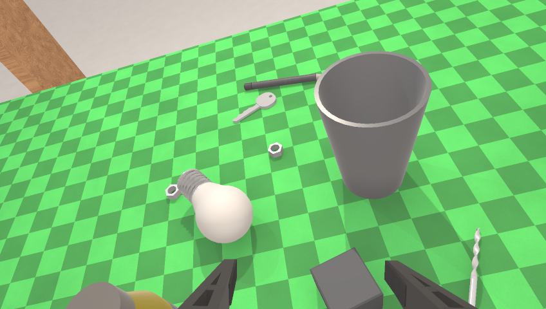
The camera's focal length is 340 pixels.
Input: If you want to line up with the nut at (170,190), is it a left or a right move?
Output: left
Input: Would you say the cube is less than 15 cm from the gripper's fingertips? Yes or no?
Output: yes
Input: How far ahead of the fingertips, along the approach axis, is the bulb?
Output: 12.8 cm
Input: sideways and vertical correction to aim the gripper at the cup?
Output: right by 6.6 cm; up by 7.0 cm
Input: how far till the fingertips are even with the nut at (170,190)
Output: 20.7 cm
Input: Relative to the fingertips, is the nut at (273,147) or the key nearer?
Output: the nut
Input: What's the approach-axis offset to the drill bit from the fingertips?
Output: 9.3 cm
